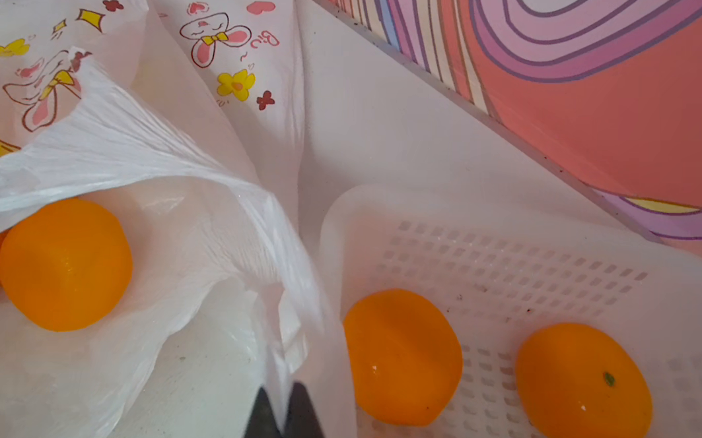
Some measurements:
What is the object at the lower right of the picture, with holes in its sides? A perforated plastic basket.
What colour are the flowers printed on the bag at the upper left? The larger flowers are yellow, and the smaller ones are dark red.
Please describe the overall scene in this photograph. A thin plastic bag printed with cartoon rabbits and flowers lies open on the left, with round orange fruit inside it. To the right, a translucent white basket with small holes holds more of the fruit. Both rest on a pale surface, with a brightly patterned area at the upper right and the dark tips of a gripper at the bottom edge.
Work out which of the basket at (491, 214) and the spot at pixel (480, 375) is closer to the camera. The basket at (491, 214)
Between the basket at (491, 214) and the spot at pixel (401, 281), what's the distance? 3.0in
Tell me the distance between the camera and the spot at pixel (681, 157). 17.9in
